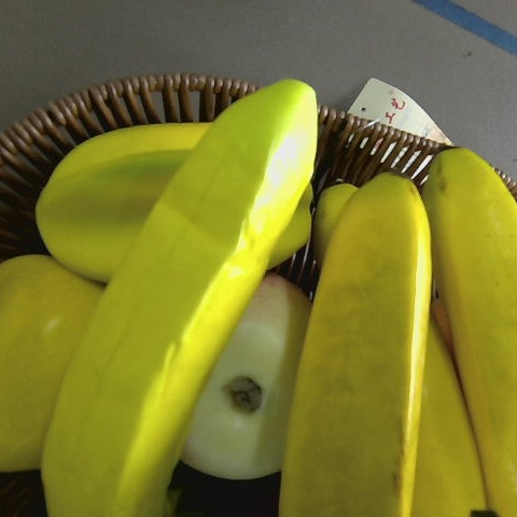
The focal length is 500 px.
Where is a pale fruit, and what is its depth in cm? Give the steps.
Position in the image: (240, 399)
Endpoints: (226, 477), (284, 280)
Size in the image = sqrt((284 - 226)^2 + (477 - 280)^2) = 205 px
Real size ≈ 7.4 cm
Depth = focal length * real size / size in the image = 500 * 7.4 / 205 = 18.0 cm
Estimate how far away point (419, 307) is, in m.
0.15
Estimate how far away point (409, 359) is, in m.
0.15
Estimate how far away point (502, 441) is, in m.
0.16
